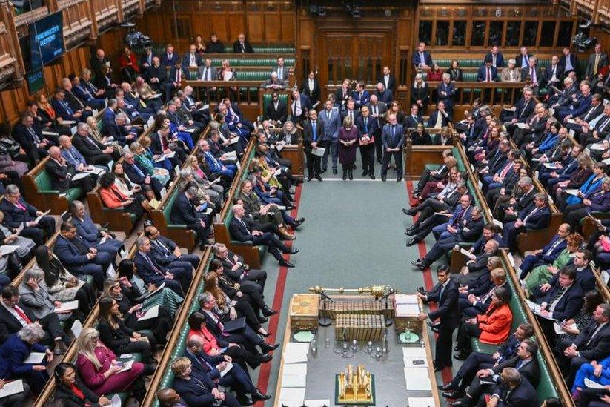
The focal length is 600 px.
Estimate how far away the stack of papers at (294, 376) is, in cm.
621.5
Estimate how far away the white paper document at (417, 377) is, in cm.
619.1
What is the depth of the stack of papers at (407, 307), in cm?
705.5
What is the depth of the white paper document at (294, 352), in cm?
651.6
